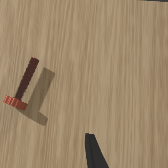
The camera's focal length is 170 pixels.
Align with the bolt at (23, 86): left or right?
left
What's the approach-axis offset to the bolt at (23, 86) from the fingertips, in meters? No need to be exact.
0.05
